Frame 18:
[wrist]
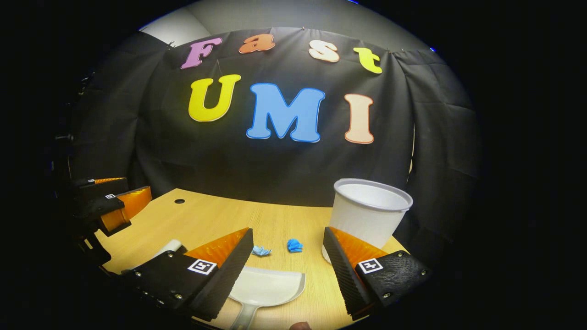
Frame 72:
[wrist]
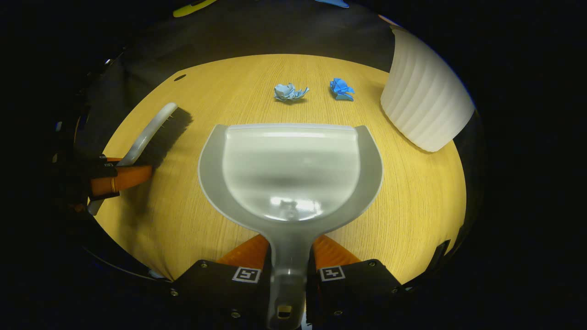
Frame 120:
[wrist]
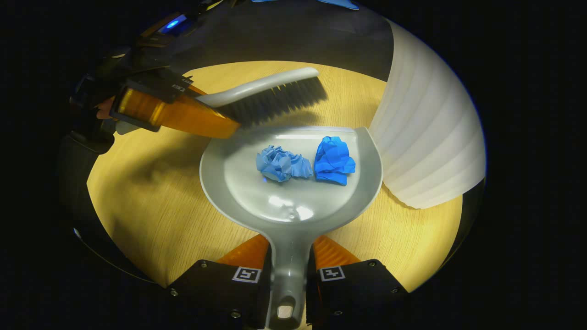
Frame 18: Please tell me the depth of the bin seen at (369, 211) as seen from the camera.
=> 248 mm.
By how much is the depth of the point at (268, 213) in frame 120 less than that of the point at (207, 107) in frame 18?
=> 398 mm.
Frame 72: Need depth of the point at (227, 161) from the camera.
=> 166 mm.
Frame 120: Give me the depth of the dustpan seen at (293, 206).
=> 164 mm.
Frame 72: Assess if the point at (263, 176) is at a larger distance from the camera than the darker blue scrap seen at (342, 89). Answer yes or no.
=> No.
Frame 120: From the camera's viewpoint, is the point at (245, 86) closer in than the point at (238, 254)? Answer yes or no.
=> No.
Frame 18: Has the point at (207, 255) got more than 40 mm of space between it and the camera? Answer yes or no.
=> Yes.
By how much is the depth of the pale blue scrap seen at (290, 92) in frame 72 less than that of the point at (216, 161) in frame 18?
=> 412 mm.
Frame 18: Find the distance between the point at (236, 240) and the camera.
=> 103 mm.
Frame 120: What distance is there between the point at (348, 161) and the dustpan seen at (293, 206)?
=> 88 mm.
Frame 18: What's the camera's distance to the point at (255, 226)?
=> 487 mm.
